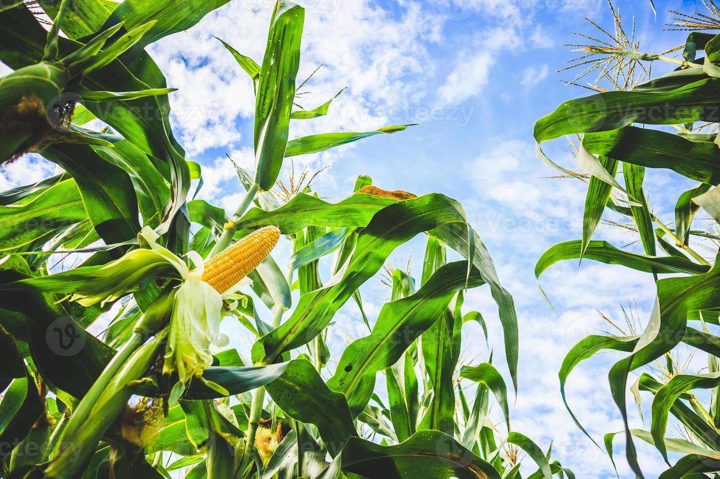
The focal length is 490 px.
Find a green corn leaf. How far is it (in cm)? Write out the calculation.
Position in the image: (615, 258)
Edges: (544, 254), (708, 267)
Apparent size = √((708 - 544)² + (267 - 254)²) = 165 px
Actual size ≈ 45.0 cm
Depth = focal length · actual size / apparent size = 490 · 45.0 / 165 = 133.6 cm
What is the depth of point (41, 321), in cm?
88.9
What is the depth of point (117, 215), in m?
1.091
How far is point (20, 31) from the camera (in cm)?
92.4
